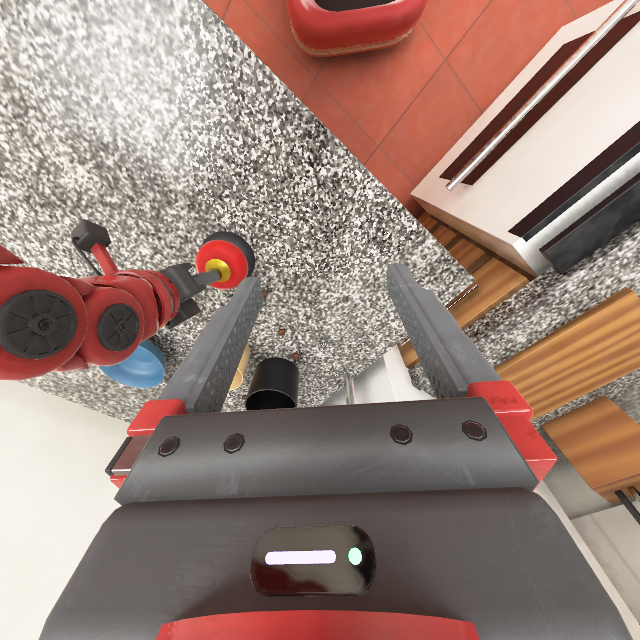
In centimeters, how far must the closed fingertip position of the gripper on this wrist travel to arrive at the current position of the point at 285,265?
36.4

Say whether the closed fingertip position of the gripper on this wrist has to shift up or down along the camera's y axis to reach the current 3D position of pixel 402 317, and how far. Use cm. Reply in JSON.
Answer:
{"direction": "down", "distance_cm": 2.3}

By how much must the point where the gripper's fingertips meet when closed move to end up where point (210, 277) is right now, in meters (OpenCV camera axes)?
(-0.176, -0.043, 0.242)

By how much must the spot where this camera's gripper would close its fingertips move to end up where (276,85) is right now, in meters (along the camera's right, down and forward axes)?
(-0.064, -0.308, 0.198)

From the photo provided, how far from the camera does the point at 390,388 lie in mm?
603

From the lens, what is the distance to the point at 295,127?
39.1 centimetres

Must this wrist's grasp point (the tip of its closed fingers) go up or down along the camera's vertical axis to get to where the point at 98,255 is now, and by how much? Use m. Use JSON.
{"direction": "up", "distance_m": 0.042}

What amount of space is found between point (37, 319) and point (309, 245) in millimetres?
399

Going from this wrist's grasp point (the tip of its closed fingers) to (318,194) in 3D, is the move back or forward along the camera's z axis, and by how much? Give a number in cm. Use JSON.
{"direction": "forward", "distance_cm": 27.6}

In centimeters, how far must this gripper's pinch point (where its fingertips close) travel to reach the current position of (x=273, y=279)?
38.1

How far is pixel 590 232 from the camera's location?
48.9 centimetres

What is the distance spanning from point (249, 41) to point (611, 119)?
45.75 inches

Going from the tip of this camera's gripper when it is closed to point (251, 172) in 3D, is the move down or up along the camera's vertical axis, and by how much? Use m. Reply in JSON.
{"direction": "up", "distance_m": 0.219}

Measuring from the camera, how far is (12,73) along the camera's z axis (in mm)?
359

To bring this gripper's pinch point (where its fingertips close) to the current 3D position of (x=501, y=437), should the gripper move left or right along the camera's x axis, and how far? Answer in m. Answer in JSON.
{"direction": "right", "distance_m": 0.035}

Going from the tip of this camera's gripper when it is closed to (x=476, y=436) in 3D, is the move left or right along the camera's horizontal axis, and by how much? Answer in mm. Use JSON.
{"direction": "right", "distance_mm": 30}

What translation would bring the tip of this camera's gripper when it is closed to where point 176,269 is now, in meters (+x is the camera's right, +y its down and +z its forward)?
(-0.165, -0.033, 0.126)

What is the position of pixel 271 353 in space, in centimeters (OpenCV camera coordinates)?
(-12.1, 8.4, 64.1)

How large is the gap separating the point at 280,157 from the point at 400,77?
100.8cm

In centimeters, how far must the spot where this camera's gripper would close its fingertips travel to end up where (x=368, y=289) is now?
39.0
